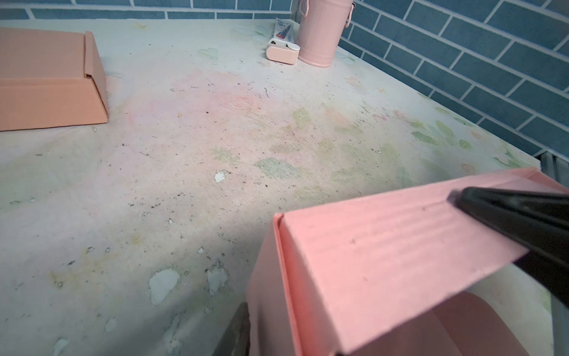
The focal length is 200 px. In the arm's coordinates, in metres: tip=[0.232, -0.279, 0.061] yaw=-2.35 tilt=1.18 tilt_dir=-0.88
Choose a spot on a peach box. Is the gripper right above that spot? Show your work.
Peach box: pixel (366, 267)
Spot straight below the gripper: (275, 310)
Offset right in the image ≈ 0.019 m
Offset up in the image ≈ 0.002 m
Image right, in the arm's axes = (cos(yaw), sin(yaw)) = (cos(-2.35), sin(-2.35)) = (-0.703, -0.711)
Image up, in the arm's axes = (-sin(yaw), cos(yaw)) = (0.711, -0.703)
Move = offset right * image right + offset up * image up = 0.019 * (-0.703, -0.711) + 0.002 * (0.711, -0.703) = (-0.012, -0.015) m
New position = tip + move = (0.232, -0.279) + (-0.012, -0.015) = (0.220, -0.294) m
Length of the move = sqrt((-0.012)^2 + (-0.015)^2) = 0.019 m
Lined up (within 0.02 m)? 0.019 < 0.02, so yes
